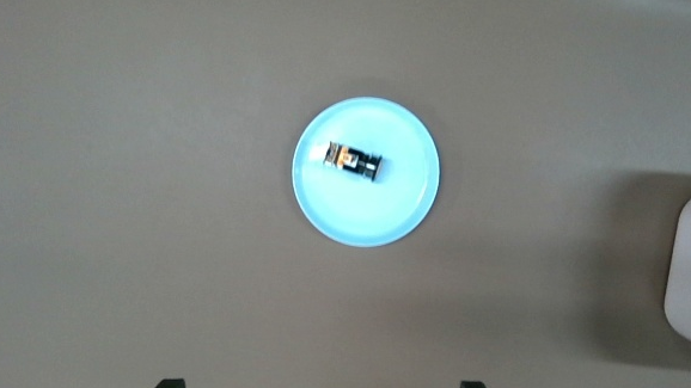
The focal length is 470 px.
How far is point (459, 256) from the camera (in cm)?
60.9
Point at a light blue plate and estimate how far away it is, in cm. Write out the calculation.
Pixel: (396, 197)
Edges: (366, 97), (366, 246)
Size in the image = 246 - 97 = 149 px
True size ~ 18.8 cm
Distance from the camera = focal length * true size / size in the image = 470 * 18.8 / 149 = 59.3 cm
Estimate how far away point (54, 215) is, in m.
0.619
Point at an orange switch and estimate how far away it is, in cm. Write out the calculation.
Pixel: (355, 159)
Edges: (327, 152), (377, 169)
Size in the image = sqrt((377 - 327)**2 + (169 - 152)**2) = 53 px
True size ~ 6.4 cm
Distance from the camera = focal length * true size / size in the image = 470 * 6.4 / 53 = 56.8 cm
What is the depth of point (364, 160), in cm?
56.3
